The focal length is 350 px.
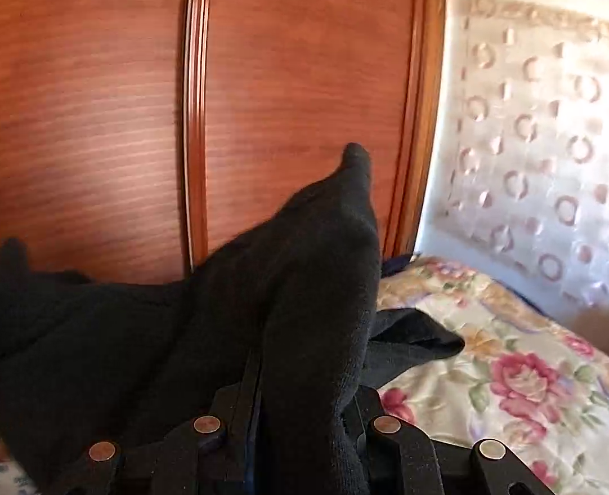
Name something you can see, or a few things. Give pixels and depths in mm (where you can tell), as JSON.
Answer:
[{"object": "rose-patterned quilt", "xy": [523, 370]}, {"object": "bed", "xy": [551, 393]}, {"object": "wardrobe", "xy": [72, 83], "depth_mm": 487}]

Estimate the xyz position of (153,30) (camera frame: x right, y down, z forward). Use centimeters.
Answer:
(-28.6, -42.2, 53.0)

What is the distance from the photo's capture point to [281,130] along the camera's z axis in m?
0.81

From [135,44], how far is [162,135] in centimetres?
20.5

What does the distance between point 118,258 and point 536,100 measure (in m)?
1.37

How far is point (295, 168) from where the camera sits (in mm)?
893

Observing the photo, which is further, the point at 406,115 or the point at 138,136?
the point at 406,115

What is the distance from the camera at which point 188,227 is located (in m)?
0.77

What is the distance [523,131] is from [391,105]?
20.71 inches

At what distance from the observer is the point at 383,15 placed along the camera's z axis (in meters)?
0.83

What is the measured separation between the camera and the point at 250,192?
839mm

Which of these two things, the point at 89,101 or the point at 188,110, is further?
the point at 188,110

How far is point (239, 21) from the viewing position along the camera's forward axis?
62.1cm

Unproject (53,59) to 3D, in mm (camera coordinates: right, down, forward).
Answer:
(-451, -352, 441)

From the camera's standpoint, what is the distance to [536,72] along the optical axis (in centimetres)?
90.4

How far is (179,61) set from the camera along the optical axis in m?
0.59

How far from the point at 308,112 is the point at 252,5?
31.3 cm

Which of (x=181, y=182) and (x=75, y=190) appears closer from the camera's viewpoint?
(x=75, y=190)
